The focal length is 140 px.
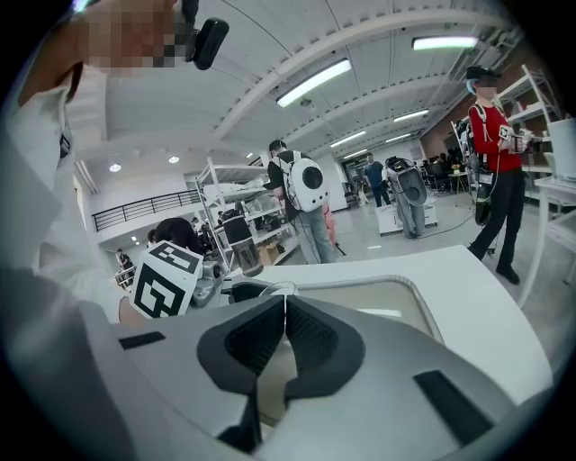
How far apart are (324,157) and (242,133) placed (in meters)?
3.372

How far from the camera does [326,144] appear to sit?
4.637 m

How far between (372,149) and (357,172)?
4.195ft

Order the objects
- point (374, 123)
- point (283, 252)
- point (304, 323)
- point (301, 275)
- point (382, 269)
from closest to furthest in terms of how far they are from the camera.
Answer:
point (304, 323), point (382, 269), point (301, 275), point (283, 252), point (374, 123)

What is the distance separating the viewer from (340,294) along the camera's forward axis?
0.803 feet

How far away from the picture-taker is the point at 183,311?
0.295 feet

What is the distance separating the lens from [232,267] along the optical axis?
221.1 centimetres

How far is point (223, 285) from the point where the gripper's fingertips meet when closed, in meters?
0.115

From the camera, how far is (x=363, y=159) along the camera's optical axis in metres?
4.813

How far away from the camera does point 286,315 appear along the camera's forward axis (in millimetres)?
100

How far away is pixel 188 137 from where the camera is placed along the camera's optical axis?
1.925 meters

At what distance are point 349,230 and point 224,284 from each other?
3.258 metres

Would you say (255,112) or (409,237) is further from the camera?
(255,112)

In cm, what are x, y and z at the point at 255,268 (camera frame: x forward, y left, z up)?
(49.2, 11.9, -15.0)

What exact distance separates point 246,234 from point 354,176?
19.383ft

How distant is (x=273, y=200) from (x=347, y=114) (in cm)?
336.9

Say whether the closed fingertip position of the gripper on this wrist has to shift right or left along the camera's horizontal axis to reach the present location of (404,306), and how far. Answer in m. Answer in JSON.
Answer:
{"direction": "right", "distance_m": 0.188}

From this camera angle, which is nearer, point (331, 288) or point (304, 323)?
point (304, 323)

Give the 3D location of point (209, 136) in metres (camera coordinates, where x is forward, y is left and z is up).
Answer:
(2.214, 1.564, 1.860)

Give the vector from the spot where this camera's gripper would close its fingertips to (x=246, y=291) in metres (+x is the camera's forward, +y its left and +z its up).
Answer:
(0.086, 0.055, -0.042)

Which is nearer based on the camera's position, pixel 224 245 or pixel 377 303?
pixel 377 303

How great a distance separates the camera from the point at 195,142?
209.6 centimetres

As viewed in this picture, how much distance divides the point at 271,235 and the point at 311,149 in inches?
167.73

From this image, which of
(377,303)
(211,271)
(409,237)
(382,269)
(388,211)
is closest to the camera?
(211,271)

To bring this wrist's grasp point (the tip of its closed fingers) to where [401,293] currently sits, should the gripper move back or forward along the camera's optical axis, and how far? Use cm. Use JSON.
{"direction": "forward", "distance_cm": 7.1}

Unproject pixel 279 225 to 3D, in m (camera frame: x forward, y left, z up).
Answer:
(2.895, 0.162, 0.068)

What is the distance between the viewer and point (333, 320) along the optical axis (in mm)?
76
